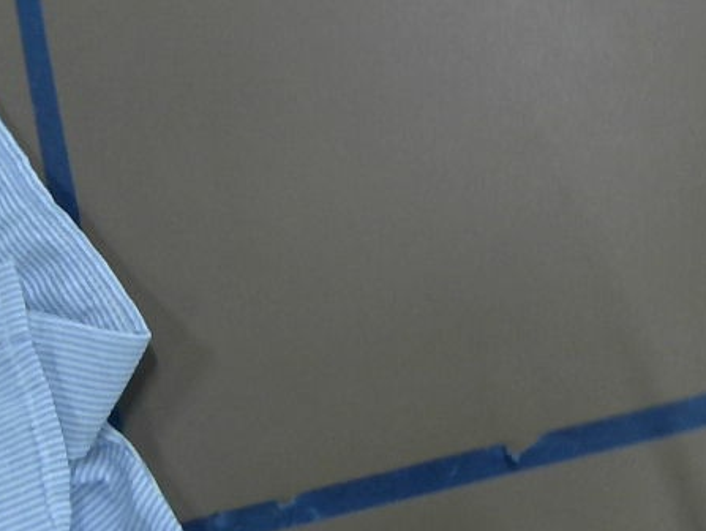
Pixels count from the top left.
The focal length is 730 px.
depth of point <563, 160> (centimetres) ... 24.0
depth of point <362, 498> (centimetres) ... 22.9
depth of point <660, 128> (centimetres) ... 23.7
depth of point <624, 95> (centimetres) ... 24.1
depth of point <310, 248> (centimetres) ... 24.8
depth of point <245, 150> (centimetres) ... 25.9
